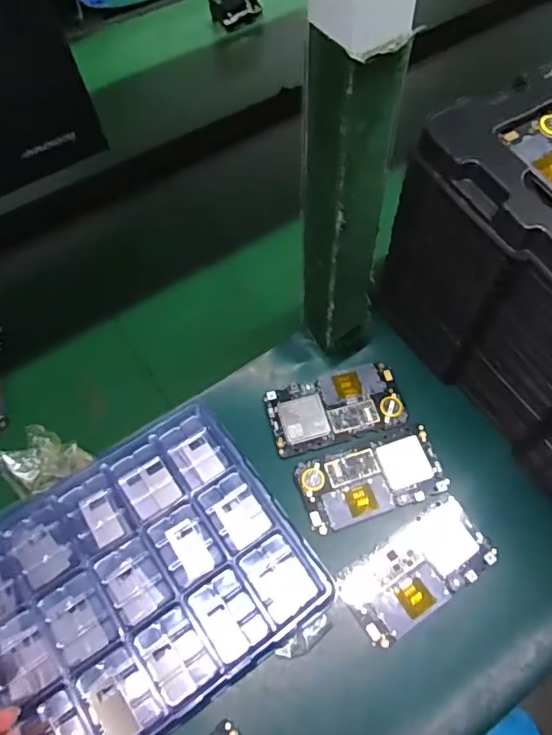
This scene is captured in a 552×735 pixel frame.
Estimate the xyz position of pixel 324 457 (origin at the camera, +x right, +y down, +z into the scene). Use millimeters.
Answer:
(44, 82, 500)

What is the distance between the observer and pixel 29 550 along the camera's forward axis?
1.499 feet

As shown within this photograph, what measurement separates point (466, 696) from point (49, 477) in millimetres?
382

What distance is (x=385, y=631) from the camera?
42.9 centimetres

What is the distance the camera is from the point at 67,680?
410 millimetres

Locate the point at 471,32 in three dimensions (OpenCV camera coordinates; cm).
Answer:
(30.4, -51.8, 85.5)

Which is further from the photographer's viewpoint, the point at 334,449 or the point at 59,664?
the point at 334,449

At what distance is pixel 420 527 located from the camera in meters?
0.466

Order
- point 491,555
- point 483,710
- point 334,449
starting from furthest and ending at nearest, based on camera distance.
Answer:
point 334,449 > point 491,555 > point 483,710

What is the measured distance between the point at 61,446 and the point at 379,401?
0.288 meters

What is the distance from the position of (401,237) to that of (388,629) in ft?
1.065

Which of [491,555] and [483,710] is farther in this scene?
[491,555]

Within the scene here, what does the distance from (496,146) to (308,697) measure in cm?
42.5

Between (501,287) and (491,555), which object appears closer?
(501,287)

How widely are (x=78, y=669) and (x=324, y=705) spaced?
18.3 cm

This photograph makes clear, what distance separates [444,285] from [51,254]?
0.458 m

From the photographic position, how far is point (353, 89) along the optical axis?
0.299 m

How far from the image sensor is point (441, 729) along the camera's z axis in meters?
0.394

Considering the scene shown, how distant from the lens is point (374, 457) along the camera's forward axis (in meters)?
0.497

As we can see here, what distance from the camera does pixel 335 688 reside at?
0.417 metres

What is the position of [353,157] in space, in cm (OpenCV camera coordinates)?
(4.8, -12.9, 34.1)

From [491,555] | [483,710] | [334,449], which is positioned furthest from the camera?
[334,449]

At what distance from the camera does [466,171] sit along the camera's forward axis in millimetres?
379
